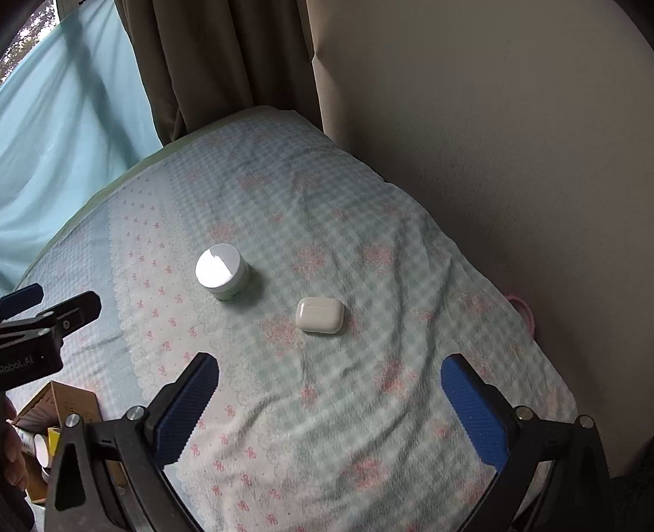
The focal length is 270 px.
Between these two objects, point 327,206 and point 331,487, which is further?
point 327,206

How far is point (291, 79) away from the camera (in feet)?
2.069

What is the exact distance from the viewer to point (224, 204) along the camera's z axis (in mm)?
437

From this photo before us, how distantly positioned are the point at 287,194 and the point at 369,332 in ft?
0.867

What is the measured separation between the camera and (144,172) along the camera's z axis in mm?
520

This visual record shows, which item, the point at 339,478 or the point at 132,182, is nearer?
the point at 339,478

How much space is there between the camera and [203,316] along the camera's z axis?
339 mm

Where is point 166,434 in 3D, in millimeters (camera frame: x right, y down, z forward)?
(-52, 54, 60)

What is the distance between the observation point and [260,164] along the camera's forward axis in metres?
0.486

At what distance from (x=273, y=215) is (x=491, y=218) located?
15.77 inches

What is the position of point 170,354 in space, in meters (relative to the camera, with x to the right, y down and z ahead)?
(-0.225, 0.123, 0.312)

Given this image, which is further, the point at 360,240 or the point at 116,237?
the point at 116,237

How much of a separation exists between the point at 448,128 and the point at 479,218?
18.7 centimetres

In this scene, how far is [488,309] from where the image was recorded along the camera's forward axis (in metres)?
0.314

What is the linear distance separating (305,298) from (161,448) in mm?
278

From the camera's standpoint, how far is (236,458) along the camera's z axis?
0.795 ft

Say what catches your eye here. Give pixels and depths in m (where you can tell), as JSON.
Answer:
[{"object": "cardboard box", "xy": [66, 407]}, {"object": "beige wall", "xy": [500, 160], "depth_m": 0.345}, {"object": "white lid", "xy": [223, 272], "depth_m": 0.325}, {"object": "light blue drape", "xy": [62, 125]}, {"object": "small white earbud case", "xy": [320, 314], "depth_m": 0.312}]

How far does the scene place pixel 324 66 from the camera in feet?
1.971
